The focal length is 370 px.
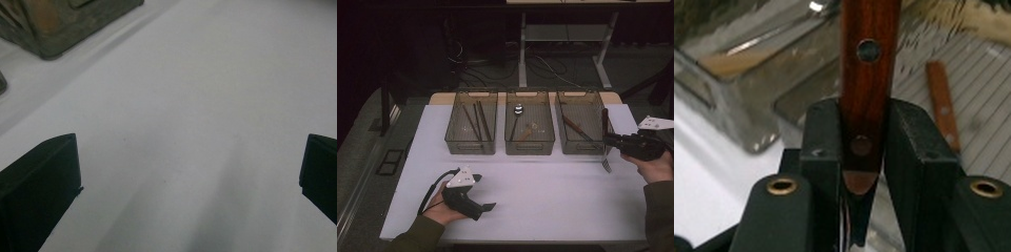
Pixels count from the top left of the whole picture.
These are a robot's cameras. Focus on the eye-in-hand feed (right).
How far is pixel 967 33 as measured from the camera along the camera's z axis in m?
0.377

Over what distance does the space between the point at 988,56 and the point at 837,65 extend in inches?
7.02

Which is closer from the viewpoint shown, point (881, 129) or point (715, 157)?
point (881, 129)

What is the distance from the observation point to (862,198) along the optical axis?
0.319 feet

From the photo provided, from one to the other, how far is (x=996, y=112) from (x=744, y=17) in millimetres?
276

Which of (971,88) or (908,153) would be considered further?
(971,88)

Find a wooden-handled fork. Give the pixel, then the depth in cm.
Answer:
(871, 26), 7.9 cm

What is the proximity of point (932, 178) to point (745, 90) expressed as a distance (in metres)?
0.189

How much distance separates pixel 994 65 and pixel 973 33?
53 mm

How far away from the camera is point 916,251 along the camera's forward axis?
0.078 metres

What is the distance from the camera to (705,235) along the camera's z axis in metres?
0.241

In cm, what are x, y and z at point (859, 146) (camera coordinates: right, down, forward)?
(0.4, 0.5, 9.4)

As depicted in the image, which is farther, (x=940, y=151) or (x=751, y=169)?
(x=751, y=169)

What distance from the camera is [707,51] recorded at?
0.382m

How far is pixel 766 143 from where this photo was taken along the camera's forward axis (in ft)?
0.930

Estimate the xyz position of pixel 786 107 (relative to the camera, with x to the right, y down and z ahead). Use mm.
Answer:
(-33, -11, 217)

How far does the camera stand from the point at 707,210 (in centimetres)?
25.3

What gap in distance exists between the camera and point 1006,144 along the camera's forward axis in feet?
0.908
